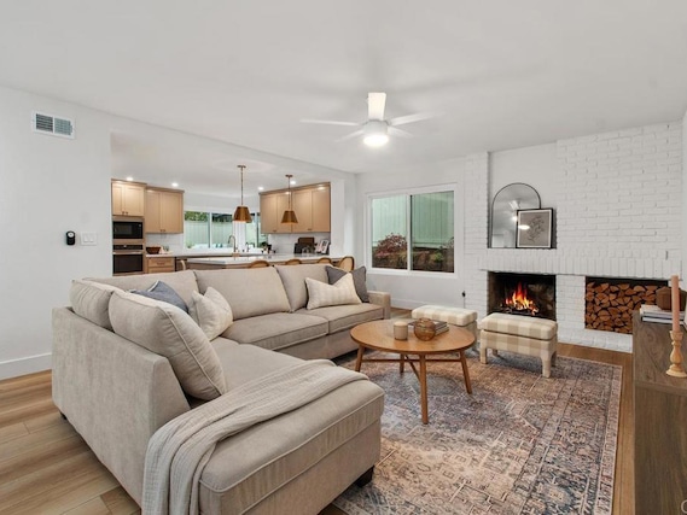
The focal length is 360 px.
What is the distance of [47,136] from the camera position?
11.0 feet

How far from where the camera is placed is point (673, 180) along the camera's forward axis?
374 cm

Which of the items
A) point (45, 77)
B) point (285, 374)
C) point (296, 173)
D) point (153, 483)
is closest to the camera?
point (153, 483)

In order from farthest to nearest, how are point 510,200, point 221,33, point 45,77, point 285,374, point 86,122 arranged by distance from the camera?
1. point 510,200
2. point 86,122
3. point 45,77
4. point 221,33
5. point 285,374

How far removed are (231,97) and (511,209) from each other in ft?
12.5

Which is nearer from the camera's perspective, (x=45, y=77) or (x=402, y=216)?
(x=45, y=77)

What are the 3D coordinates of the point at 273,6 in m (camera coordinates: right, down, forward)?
(-0.39, -1.40, 2.01)

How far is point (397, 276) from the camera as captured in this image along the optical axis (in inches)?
249

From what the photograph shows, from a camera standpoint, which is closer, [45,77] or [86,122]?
[45,77]

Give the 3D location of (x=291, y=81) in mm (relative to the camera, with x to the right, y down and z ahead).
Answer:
(-413, -1418, 2906)

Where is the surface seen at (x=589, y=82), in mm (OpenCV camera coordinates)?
(2003, -1421, 2836)

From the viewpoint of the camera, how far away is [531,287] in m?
4.97

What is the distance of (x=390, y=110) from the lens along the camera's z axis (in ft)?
11.5

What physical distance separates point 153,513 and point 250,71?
2.74 metres

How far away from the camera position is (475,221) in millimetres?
5219

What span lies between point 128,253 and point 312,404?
6.27 meters

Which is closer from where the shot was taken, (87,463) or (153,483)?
(153,483)

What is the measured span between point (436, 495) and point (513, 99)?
317cm

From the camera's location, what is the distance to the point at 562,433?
2132 millimetres

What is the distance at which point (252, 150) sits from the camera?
5023 mm

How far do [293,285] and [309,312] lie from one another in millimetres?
377

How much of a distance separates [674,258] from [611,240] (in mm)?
598

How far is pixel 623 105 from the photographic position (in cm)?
330
